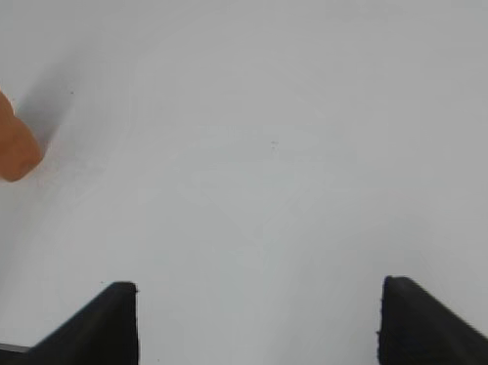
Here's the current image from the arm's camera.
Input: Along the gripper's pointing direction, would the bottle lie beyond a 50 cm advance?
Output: no
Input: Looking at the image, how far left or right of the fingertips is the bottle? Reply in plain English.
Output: Compared with the fingertips, the bottle sits off to the side by 22.2 cm to the left.
